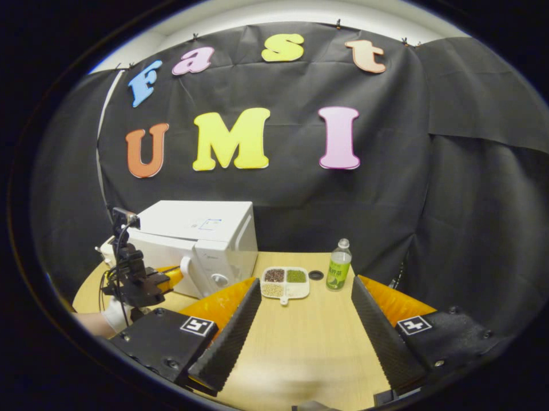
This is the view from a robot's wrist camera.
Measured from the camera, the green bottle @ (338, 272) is 45.8 cm away.
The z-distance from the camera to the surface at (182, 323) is 6.0 cm.
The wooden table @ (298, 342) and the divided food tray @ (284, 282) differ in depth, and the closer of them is the wooden table.
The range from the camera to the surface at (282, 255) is 71.8 cm.
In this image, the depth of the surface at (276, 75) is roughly 61.7 cm.
